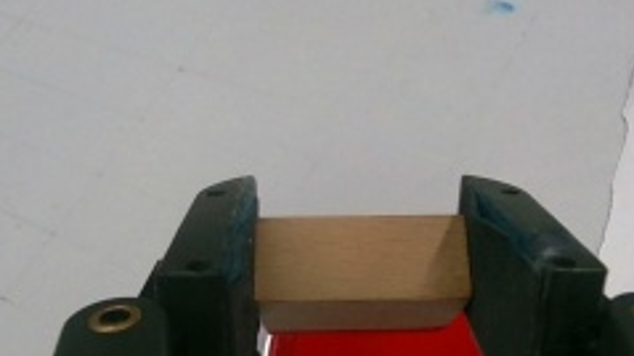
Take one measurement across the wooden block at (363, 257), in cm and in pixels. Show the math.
Physical size ~ 1.8 cm
Opposite edges: (363, 216), (363, 328)
Size in the image = 328 - 216 = 112 px
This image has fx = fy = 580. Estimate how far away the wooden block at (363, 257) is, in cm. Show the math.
Depth = focal length * physical size / size in the image = 580 * 1.8 / 112 = 9.3 cm
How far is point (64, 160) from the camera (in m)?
0.24
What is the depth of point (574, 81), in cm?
21.4
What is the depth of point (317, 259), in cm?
9.1
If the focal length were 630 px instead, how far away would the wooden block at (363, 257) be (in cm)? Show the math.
Depth = focal length * physical size / size in the image = 630 * 1.8 / 112 = 10.1 cm
